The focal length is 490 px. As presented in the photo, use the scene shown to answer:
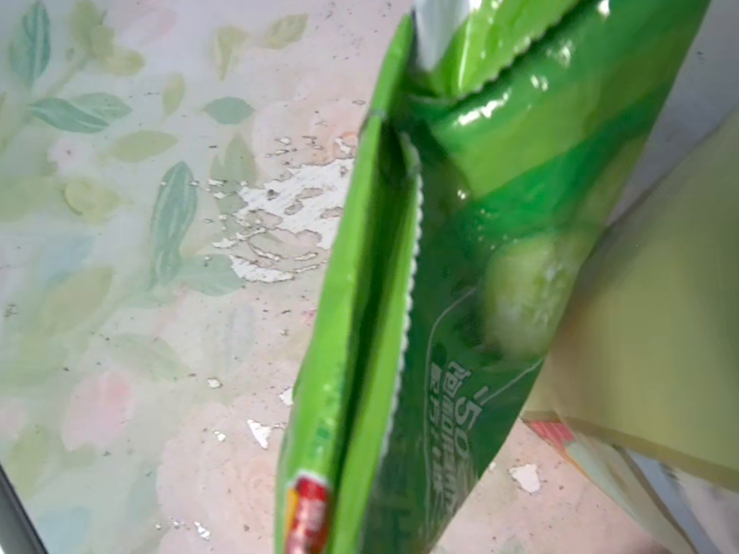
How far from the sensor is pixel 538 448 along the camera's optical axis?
0.793 feet

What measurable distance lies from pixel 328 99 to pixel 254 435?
0.179 m

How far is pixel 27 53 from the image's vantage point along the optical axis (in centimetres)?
31.6

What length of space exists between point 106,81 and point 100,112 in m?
0.018

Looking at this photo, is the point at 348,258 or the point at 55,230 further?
the point at 55,230

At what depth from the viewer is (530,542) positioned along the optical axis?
234 mm

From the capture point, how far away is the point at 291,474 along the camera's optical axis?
70 mm

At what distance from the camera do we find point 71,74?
1.019 ft

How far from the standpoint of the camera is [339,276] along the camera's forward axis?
3.07 inches

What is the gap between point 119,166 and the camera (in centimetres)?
29.7

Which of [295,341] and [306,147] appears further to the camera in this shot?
[306,147]

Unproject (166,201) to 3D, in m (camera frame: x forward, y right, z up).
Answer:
(0.290, -0.110, 0.038)

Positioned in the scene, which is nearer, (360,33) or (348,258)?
(348,258)

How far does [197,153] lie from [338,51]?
9.7 centimetres

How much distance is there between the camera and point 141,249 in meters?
0.286

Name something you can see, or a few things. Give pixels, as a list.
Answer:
- big green shiny bag (473, 324)

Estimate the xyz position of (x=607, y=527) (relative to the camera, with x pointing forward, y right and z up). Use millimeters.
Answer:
(232, 124, -122)

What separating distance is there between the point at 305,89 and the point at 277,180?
5.2 cm
